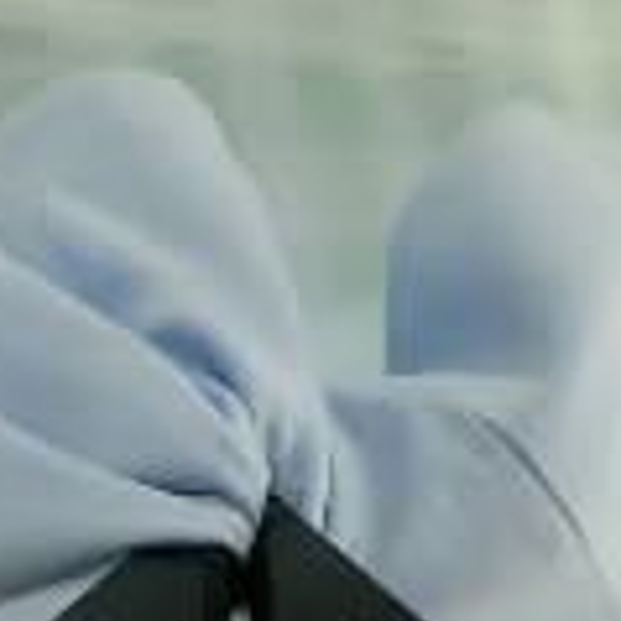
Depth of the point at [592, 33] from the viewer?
Around 68.9 cm.

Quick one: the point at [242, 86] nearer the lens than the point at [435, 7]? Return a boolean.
True

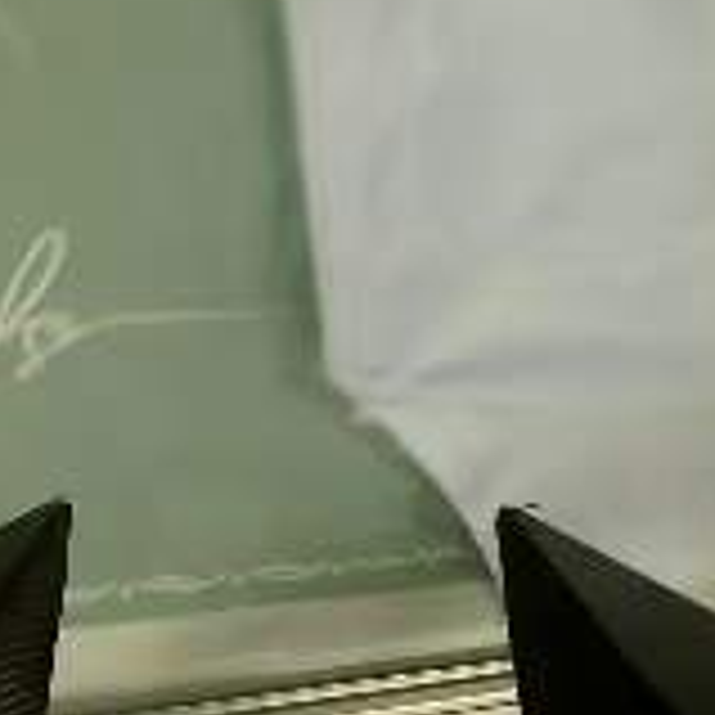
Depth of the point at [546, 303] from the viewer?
Around 30.5 cm.

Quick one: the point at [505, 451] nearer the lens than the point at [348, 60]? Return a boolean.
False

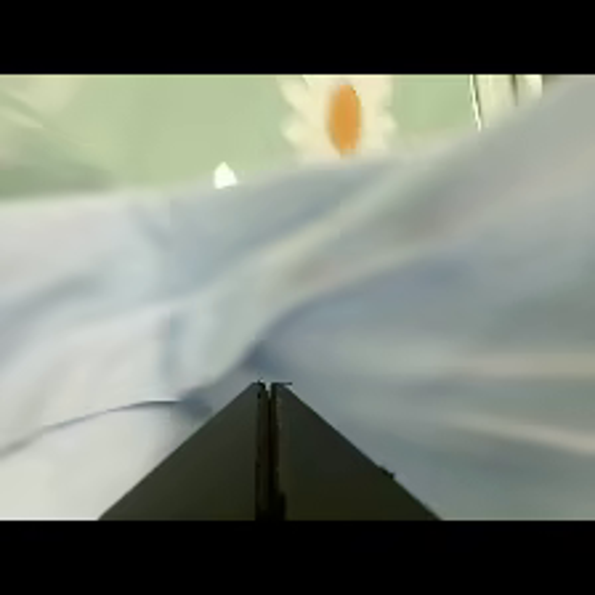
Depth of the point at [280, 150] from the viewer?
Around 34.8 cm.

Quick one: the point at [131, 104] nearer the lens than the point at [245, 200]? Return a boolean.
True

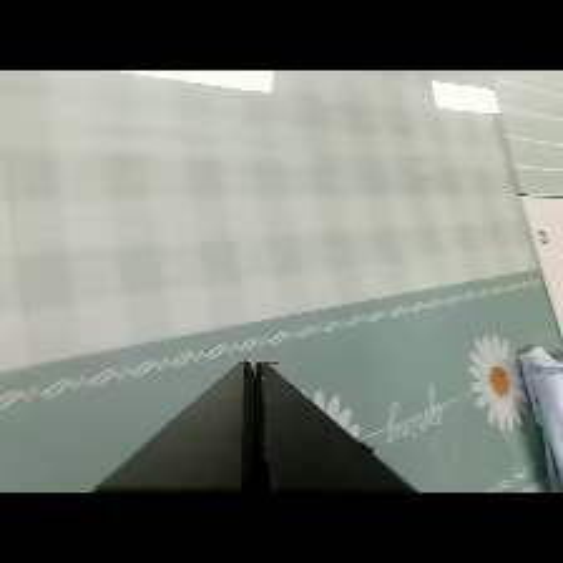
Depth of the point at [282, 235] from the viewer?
Around 59.7 cm.

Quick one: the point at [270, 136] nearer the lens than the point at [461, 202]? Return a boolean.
True

